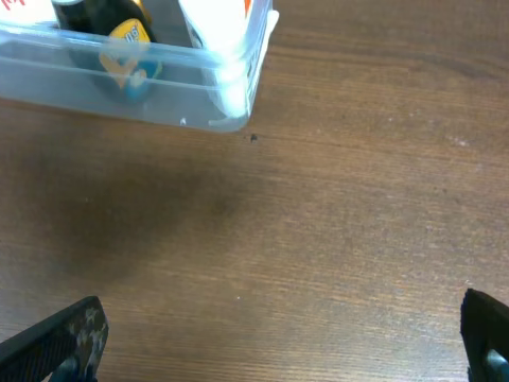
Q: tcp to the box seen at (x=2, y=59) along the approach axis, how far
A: 16.5 cm
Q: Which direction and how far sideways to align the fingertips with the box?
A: 17.6 cm left
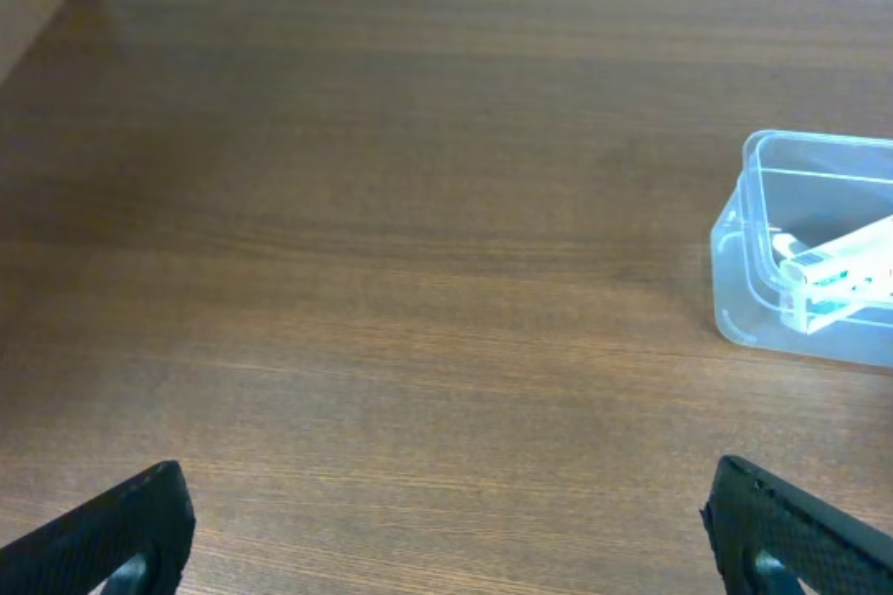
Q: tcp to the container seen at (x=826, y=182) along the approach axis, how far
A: 31.6 cm
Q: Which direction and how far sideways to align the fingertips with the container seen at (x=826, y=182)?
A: 27.1 cm right
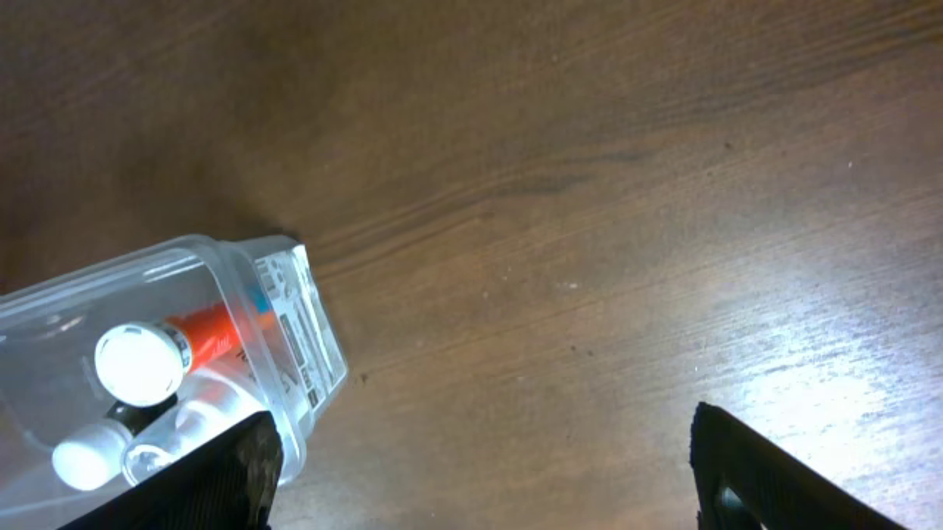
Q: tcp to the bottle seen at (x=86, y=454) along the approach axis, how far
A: 10.0 cm
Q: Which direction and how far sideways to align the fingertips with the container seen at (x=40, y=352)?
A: 33.3 cm left
